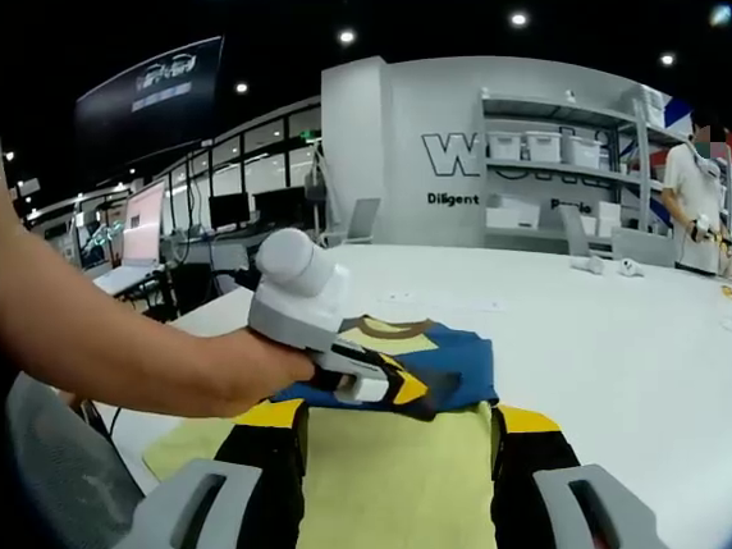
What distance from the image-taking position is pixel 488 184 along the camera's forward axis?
236.7 cm

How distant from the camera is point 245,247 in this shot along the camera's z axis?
7.030 feet

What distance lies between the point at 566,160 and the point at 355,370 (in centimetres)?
234.6

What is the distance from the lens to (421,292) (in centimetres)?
63.7

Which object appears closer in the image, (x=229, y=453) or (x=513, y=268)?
(x=229, y=453)

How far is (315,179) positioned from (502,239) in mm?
1958

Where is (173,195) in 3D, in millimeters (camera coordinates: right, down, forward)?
(-4665, -1928, 5125)

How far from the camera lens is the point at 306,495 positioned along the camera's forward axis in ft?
0.58

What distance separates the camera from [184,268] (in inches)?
90.45

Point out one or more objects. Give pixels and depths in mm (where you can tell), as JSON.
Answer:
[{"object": "person", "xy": [695, 206]}, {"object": "garment", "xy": [411, 353], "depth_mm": 384}]

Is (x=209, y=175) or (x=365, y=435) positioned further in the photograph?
(x=209, y=175)

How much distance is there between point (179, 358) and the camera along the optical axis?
0.14 metres

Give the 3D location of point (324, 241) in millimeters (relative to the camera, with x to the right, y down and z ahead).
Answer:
(-434, -346, 2794)

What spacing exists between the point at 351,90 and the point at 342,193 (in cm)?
117.3

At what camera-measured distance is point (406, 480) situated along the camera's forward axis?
189mm

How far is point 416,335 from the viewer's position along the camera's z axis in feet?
1.42

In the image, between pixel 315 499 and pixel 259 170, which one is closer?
pixel 315 499

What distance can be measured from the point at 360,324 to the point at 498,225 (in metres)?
1.86
